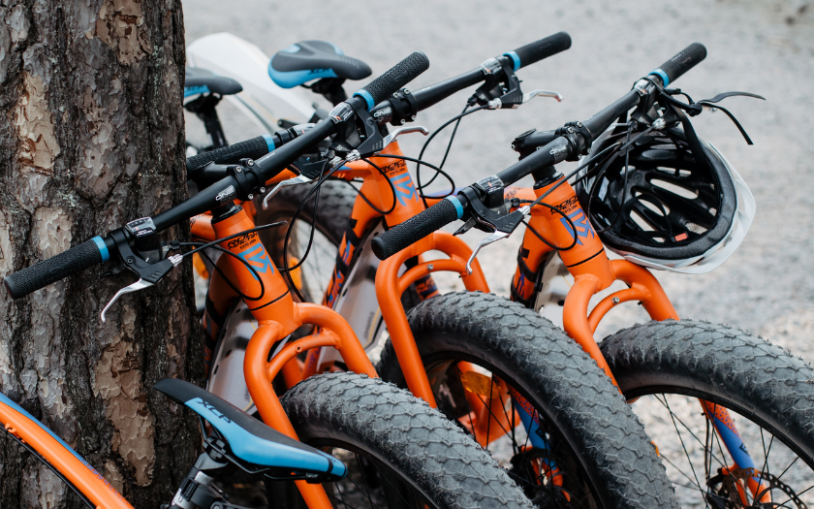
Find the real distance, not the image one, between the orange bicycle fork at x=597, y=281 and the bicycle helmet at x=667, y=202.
About 0.19 meters.

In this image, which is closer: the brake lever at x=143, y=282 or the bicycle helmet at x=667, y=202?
The brake lever is the nearer one.

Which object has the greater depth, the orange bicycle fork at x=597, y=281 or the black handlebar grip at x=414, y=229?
The orange bicycle fork.

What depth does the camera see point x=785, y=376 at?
1.37 meters or so.

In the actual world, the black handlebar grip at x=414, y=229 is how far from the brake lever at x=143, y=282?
Best guess: 0.35 meters.

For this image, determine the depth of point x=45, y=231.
It's 1.37 meters away.

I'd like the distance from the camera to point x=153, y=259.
1.32 meters from the camera.

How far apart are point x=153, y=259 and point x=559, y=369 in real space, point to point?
Looks like 0.57 meters.

